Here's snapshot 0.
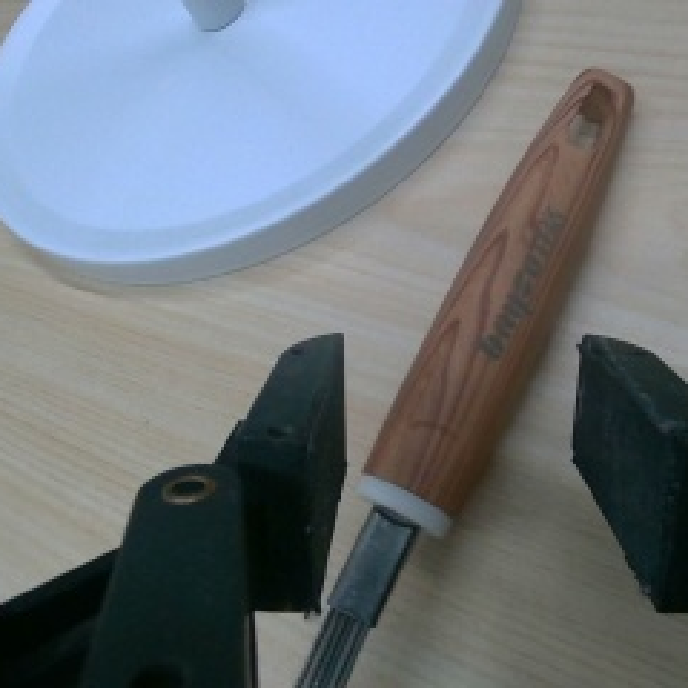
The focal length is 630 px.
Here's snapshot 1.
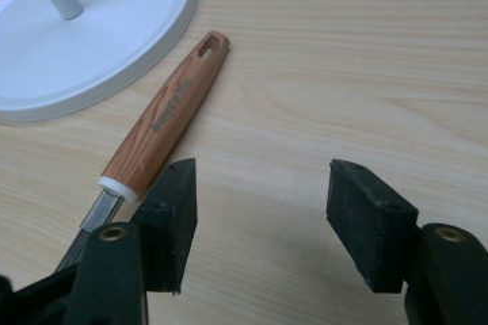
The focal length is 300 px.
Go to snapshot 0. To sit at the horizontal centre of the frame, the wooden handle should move left.
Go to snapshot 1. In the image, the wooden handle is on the left.
